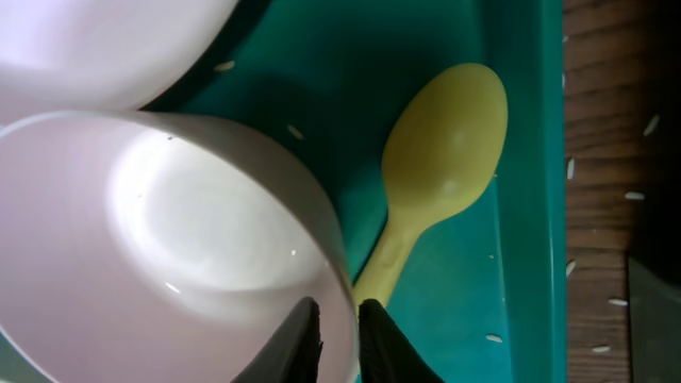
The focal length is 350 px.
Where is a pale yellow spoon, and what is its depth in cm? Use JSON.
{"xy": [438, 175], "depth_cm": 10.7}
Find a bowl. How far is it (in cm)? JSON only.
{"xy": [160, 234], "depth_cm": 13.2}
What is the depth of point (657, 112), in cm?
10.0
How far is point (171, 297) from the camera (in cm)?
13.9
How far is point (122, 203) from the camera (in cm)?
12.3
